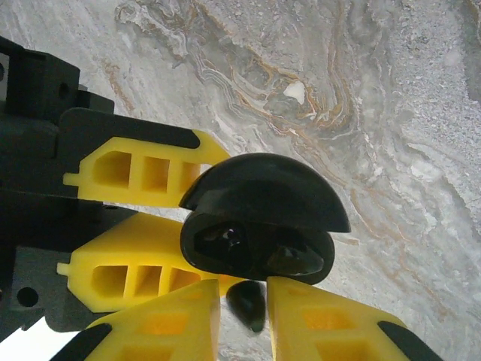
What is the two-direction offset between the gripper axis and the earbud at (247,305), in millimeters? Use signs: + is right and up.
(+1, -3)

